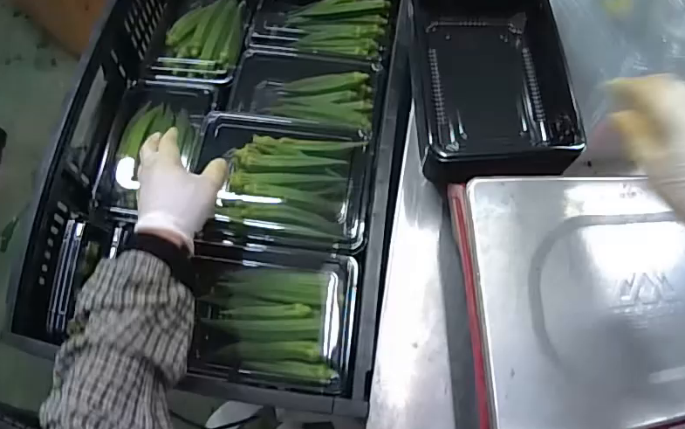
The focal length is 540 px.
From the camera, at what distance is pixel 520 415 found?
0.366 metres

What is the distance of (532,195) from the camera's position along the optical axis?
1.372 feet

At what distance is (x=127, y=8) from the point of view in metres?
0.646

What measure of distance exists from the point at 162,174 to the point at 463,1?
37.1 cm

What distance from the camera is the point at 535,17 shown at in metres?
0.512

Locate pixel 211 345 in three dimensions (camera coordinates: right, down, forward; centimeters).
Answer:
(-14.8, 14.2, 56.9)

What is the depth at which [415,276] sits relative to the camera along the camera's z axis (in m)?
0.509

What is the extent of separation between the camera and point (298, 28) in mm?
740

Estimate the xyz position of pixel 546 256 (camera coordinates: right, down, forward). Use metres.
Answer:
(0.161, 0.033, 0.401)

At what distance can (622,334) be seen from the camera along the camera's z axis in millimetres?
382

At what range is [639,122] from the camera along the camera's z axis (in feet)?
0.984

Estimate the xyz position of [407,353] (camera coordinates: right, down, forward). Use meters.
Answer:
(0.058, 0.129, 0.484)

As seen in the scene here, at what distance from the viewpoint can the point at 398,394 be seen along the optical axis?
47.3 centimetres
